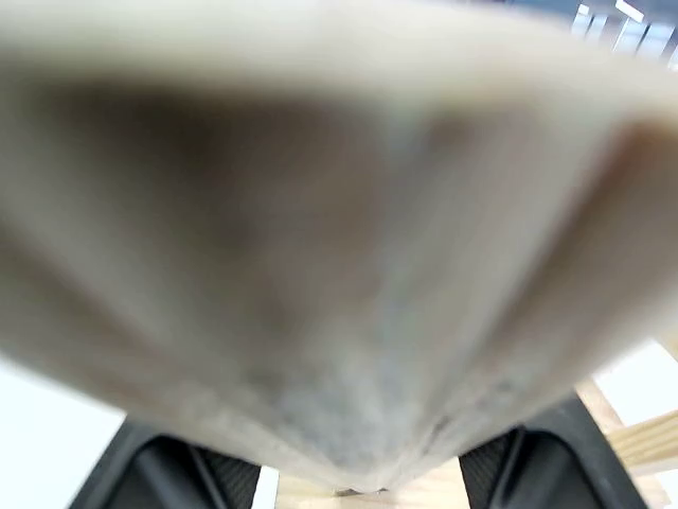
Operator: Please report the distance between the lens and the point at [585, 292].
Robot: Roughly 6 cm
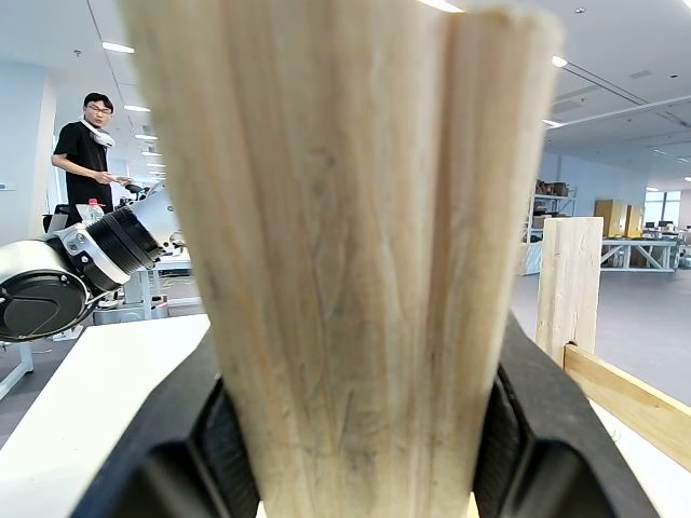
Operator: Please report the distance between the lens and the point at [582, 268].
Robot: Roughly 27 cm
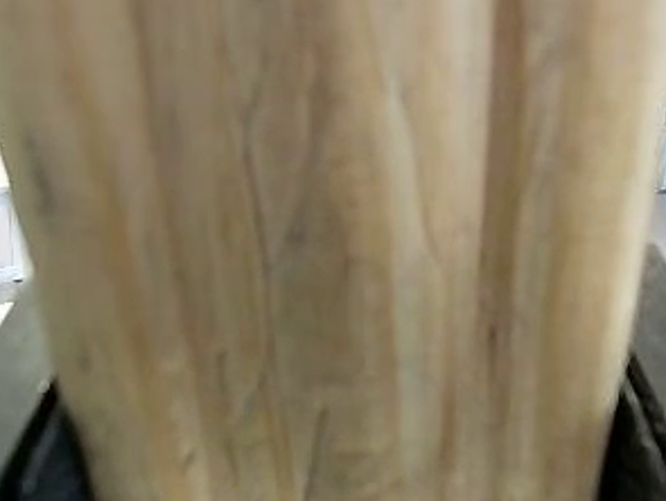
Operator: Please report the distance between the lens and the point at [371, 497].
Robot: Roughly 6 cm
